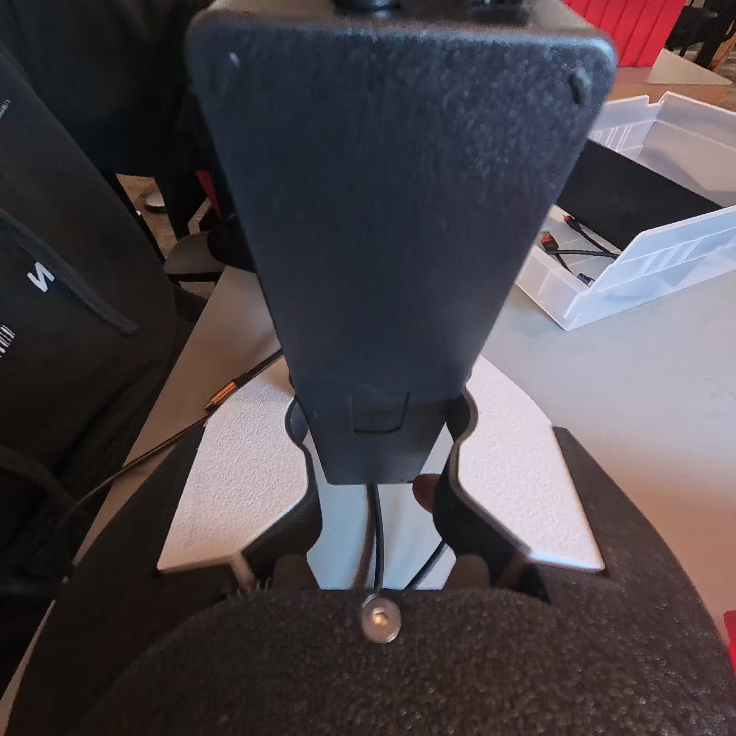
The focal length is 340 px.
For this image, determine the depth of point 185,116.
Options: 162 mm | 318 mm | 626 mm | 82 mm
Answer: 318 mm
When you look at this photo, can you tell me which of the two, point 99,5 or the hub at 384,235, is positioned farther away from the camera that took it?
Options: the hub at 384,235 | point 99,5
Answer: point 99,5
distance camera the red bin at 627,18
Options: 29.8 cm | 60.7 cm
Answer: 60.7 cm
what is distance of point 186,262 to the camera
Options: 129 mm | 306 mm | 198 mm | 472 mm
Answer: 472 mm
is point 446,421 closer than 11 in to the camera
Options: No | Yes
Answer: Yes
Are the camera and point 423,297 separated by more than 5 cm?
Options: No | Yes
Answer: Yes
